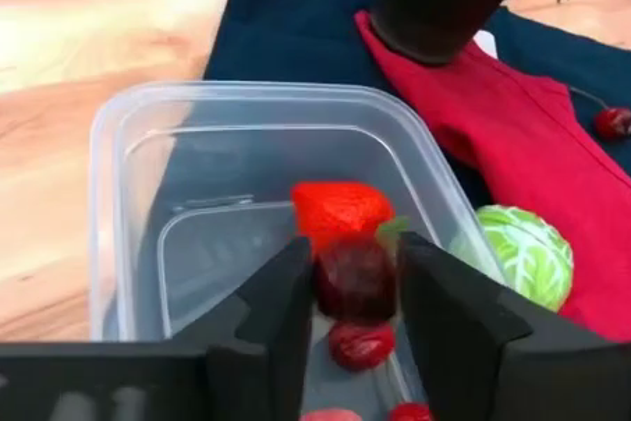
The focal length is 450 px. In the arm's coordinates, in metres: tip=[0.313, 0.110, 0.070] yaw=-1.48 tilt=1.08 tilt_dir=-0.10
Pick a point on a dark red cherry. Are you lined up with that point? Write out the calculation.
Dark red cherry: at (357, 278)
Where the gripper would land if it went straight down: (352, 253)
Gap right in the picture ≈ -0.001 m
Gap up in the picture ≈ -0.009 m
Picture right, in the arm's axes = (cos(yaw), sin(yaw)) = (cos(-1.48), sin(-1.48)) = (0.091, -0.996)
Picture up, in the arm's axes = (-sin(yaw), cos(yaw)) = (0.996, 0.091)
Move = gap right × picture right + gap up × picture up = -0.001 × (0.091, -0.996) + (-0.009) × (0.996, 0.091) = (-0.009, 0.000) m
New position = tip + move = (0.313, 0.110) + (-0.009, 0.000) = (0.304, 0.110) m
Length of the move = √((-0.009)² + 0.000²) = 0.009 m
Lined up (within 0.02 m)? 0.009 < 0.02, so yes
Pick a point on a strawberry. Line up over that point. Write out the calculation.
Strawberry: at (339, 209)
Where the gripper would land if it went straight down: (352, 253)
Gap right in the picture ≈ 0.011 m (measured in the arm's xy plane; from this camera angle, the point appears left of the landing spot)
Gap up in the picture ≈ 0.036 m
Picture right, in the arm's axes = (cos(yaw), sin(yaw)) = (cos(-1.48), sin(-1.48)) = (0.091, -0.996)
Picture up, in the arm's axes = (-sin(yaw), cos(yaw)) = (0.996, 0.091)
Move = gap right × picture right + gap up × picture up = 0.011 × (0.091, -0.996) + 0.036 × (0.996, 0.091) = (0.037, -0.008) m
New position = tip + move = (0.313, 0.110) + (0.037, -0.008) = (0.350, 0.102) m
Length of the move = √(0.037² + (-0.008)²) = 0.038 m
Lined up before the move (within 0.02 m)? 0.038 ≥ 0.02, so no
